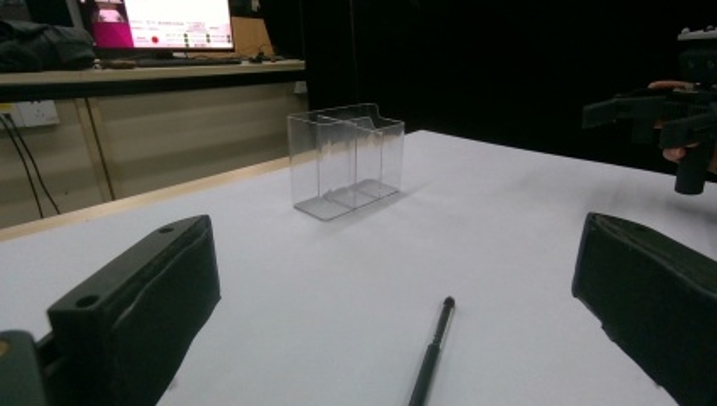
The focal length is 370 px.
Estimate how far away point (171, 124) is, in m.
1.459
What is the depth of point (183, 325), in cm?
7.4
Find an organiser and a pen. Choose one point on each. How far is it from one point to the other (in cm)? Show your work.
Organiser: at (344, 139), depth ≈ 35.9 cm
Pen: at (425, 381), depth ≈ 19.6 cm
Gap in the image plane ≈ 16.5 cm
Depth gap = 35.9 - 19.6 = 16.3 cm
Straight-line distance = √(gap in the image plane² + depth gap²) = √(16.5² + 16.3²) = 23.2 cm
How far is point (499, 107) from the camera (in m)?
0.919
